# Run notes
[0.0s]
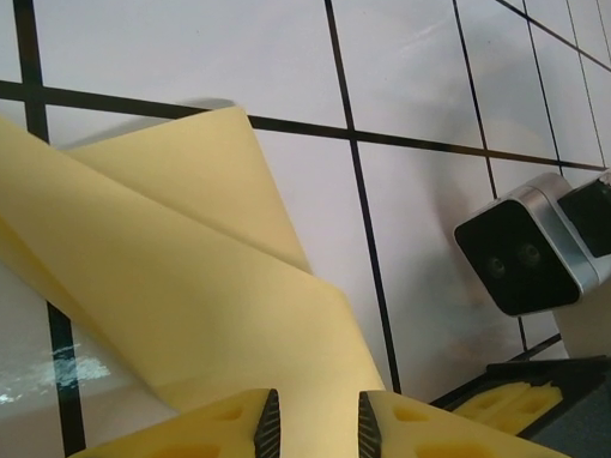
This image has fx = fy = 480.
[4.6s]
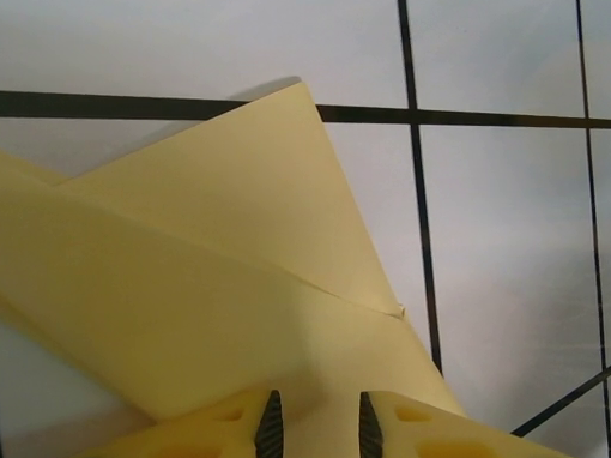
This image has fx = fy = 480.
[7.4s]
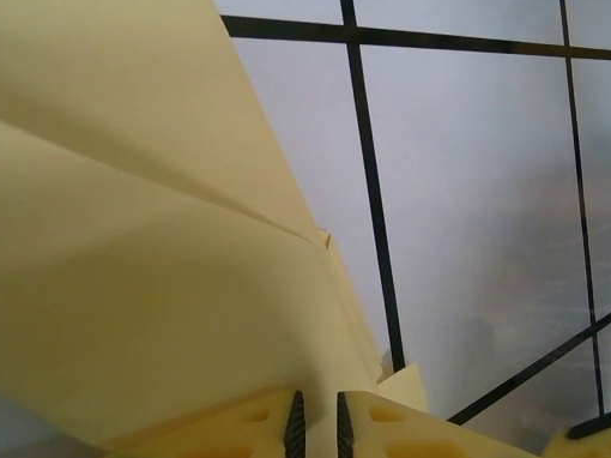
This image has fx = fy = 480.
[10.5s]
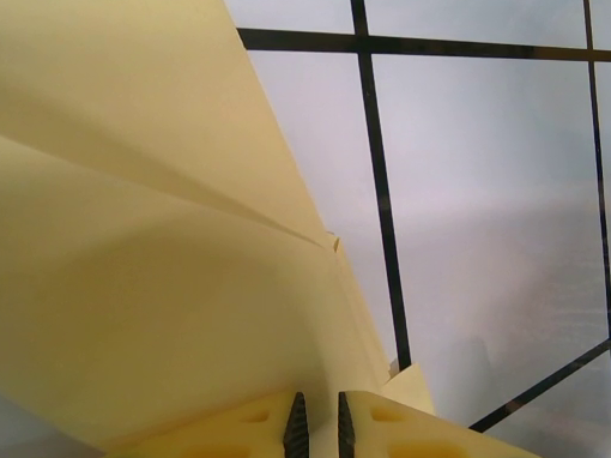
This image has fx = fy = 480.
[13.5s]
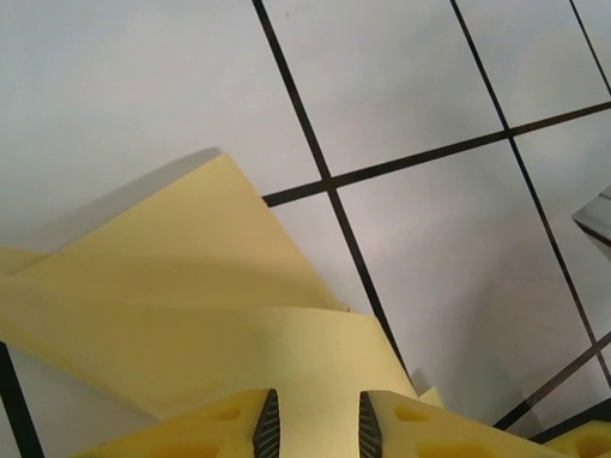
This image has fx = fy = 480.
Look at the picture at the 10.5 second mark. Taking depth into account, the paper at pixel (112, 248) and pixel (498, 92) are 11cm apart.
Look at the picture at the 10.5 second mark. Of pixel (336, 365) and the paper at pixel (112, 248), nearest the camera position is the paper at pixel (112, 248).
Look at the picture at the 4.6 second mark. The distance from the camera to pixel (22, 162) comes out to 7cm.
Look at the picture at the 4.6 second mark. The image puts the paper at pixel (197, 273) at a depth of 9cm.
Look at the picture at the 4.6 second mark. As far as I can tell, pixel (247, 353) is 9cm from the camera.
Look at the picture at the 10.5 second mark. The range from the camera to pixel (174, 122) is 8cm.
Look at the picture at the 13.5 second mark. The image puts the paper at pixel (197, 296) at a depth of 13cm.
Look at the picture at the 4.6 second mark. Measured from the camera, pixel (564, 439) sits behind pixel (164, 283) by 8cm.
